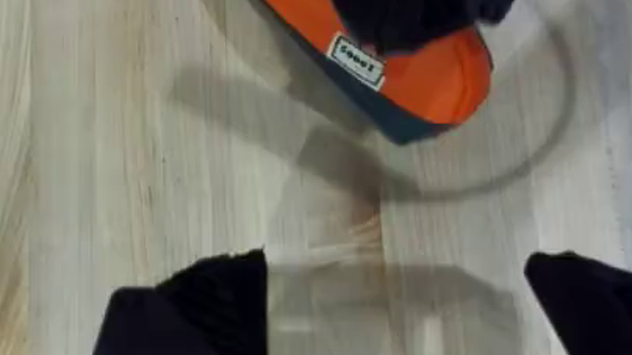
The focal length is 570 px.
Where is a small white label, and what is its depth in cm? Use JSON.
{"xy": [352, 58], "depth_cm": 32.3}
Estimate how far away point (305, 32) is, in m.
0.335
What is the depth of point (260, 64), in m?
0.373
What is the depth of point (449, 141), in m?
0.354
